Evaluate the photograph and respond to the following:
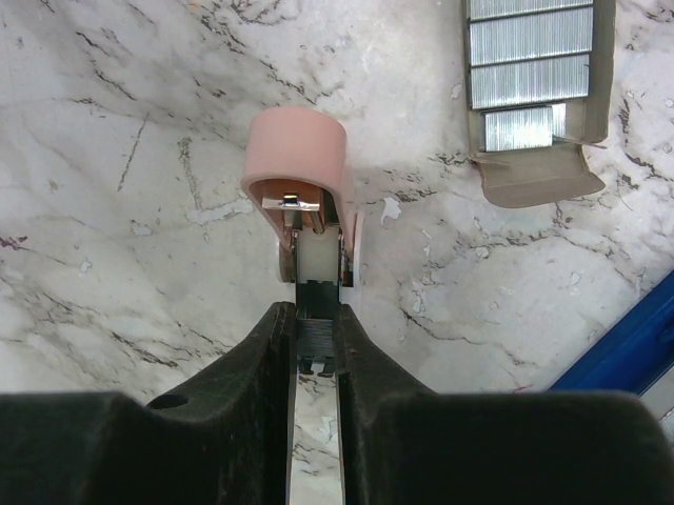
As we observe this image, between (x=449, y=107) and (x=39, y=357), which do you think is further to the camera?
(x=39, y=357)

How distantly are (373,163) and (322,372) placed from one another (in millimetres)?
75

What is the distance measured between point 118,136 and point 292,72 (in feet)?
0.225

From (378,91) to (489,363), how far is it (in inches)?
4.18

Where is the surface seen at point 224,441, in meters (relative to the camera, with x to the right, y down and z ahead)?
(-0.012, 0.021, 0.050)

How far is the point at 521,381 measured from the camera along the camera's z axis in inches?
6.75

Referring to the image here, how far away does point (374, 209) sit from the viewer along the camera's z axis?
161 mm

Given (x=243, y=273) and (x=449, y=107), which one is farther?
(x=243, y=273)

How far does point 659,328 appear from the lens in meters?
0.151

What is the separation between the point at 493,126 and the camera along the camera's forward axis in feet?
0.468

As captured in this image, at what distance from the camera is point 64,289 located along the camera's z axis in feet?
0.608

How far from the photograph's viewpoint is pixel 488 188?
0.142 metres

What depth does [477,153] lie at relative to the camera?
149 millimetres

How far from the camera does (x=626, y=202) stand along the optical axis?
0.493 feet

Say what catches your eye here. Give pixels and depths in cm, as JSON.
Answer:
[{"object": "narrow ribbed grey strip", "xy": [316, 337], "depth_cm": 15.3}]

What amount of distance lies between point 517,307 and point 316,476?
110mm

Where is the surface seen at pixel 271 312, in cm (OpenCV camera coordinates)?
(-1.9, 1.8, 13.2)

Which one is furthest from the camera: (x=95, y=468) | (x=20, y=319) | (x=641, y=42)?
(x=20, y=319)
